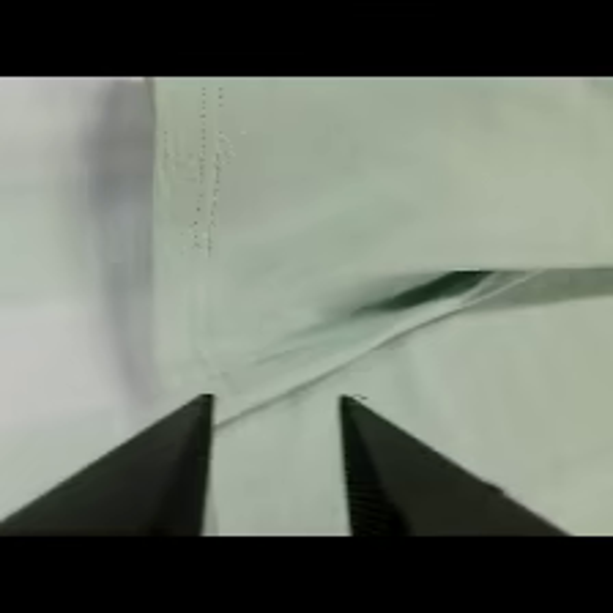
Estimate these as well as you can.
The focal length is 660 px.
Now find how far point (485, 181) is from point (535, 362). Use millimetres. Approx. 88 millimetres.
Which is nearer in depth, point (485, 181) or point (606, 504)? Point (485, 181).
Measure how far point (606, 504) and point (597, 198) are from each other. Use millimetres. Approx. 155 millimetres.
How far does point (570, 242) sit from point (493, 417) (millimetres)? Approx. 88 millimetres.
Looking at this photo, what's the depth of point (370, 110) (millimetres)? Approx. 255 millimetres.
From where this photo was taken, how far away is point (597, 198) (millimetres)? Approx. 306 millimetres.
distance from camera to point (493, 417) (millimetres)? Approx. 299 millimetres.
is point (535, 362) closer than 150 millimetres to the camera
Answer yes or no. No.
